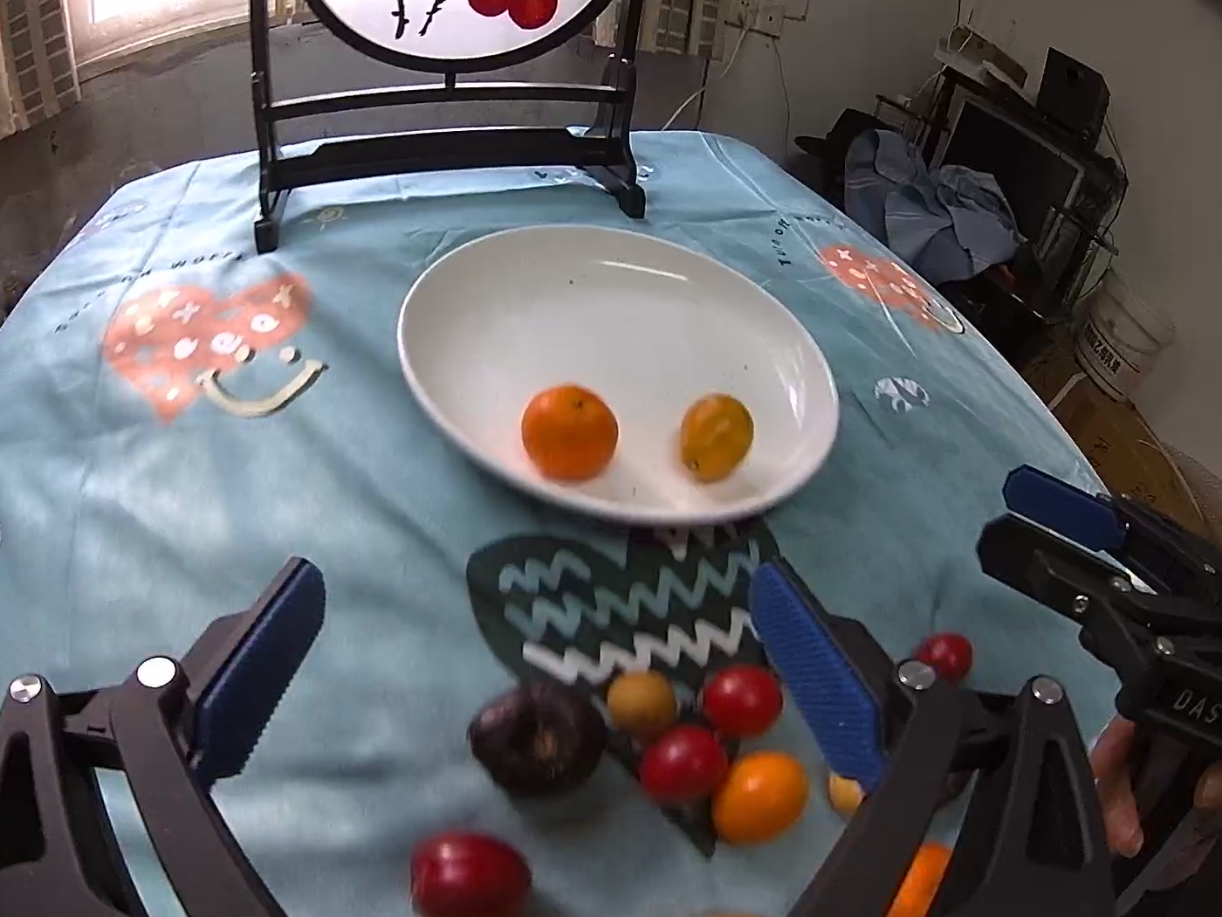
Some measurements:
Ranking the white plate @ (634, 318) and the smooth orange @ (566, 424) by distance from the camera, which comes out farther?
The white plate.
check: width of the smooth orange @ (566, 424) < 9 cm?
Yes
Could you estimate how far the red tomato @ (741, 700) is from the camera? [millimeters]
Somewhere near 166 mm.
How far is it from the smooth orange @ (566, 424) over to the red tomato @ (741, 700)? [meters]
roughly 0.136 m
